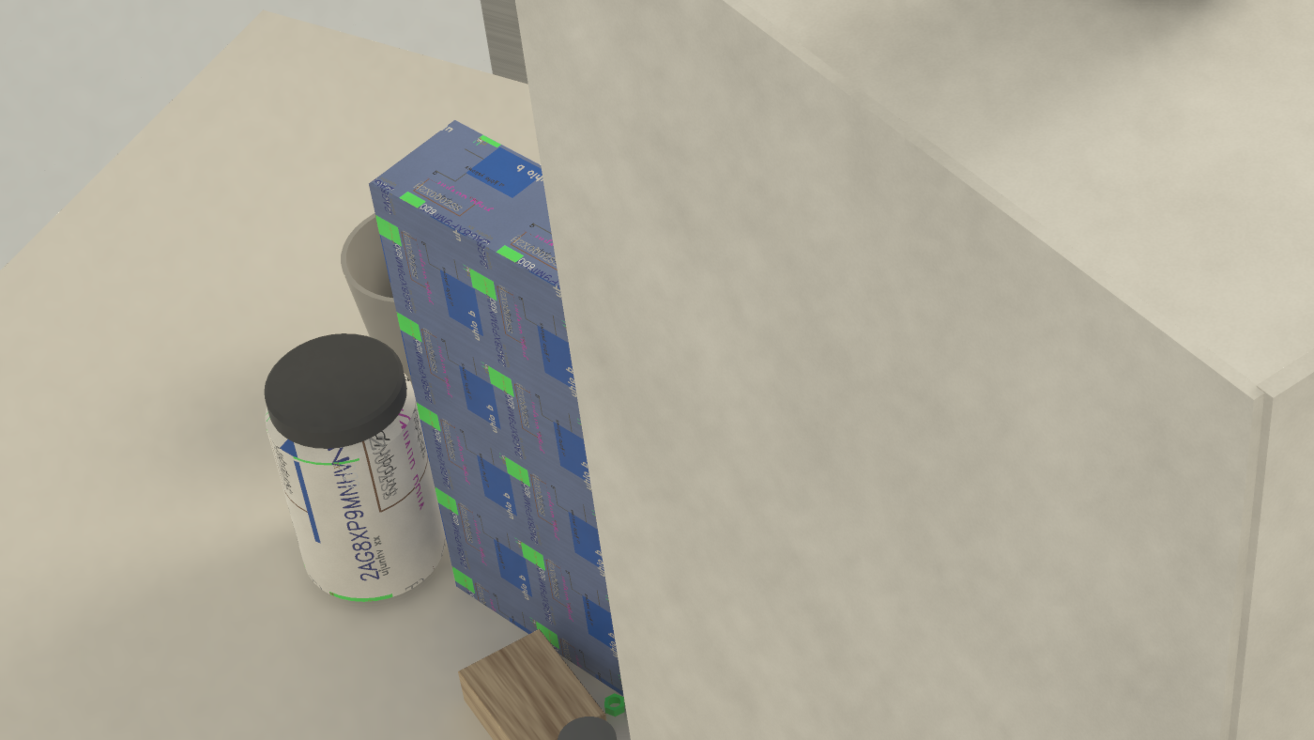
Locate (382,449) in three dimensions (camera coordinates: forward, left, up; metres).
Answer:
(1.294, 0.136, -0.039)

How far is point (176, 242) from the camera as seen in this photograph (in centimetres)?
158.9

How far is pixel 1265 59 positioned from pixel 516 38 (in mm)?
1367

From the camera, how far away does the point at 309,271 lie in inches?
61.41

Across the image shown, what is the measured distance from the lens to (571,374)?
115.2cm

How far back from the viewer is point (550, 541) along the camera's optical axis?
4.145 ft

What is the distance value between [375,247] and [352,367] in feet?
0.489

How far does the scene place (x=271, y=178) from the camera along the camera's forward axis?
5.331 feet

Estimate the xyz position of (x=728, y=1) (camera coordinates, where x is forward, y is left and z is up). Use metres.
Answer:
(0.748, -0.021, 0.105)

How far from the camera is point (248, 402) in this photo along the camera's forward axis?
1485 millimetres

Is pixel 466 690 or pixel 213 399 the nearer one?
pixel 466 690

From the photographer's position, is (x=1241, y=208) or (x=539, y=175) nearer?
(x=1241, y=208)

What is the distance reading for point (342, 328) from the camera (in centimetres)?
152.2

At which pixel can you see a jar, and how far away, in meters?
[354,467], 1.293 meters

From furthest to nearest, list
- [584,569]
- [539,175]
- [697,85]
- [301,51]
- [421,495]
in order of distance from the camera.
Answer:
[301,51] → [421,495] → [584,569] → [539,175] → [697,85]

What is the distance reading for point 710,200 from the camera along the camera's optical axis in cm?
82.0

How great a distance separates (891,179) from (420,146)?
50.8cm

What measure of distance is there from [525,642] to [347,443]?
134mm
